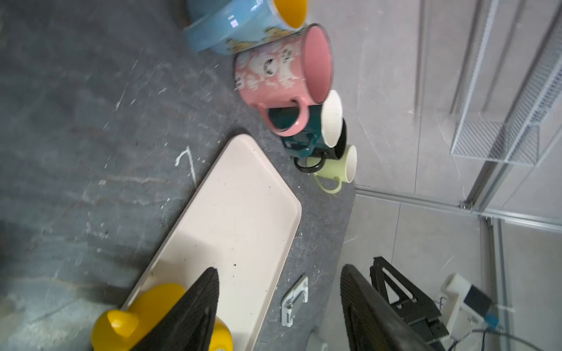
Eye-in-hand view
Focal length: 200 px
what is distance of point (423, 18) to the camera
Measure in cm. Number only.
37.5

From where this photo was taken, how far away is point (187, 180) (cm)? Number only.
24.5

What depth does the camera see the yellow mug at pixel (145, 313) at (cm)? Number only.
18.9

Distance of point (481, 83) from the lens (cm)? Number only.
42.0

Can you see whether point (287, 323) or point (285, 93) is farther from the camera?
point (287, 323)

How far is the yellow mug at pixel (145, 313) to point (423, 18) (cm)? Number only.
59.4

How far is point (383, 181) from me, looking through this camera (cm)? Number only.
84.5

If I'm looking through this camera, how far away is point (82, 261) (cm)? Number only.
17.4

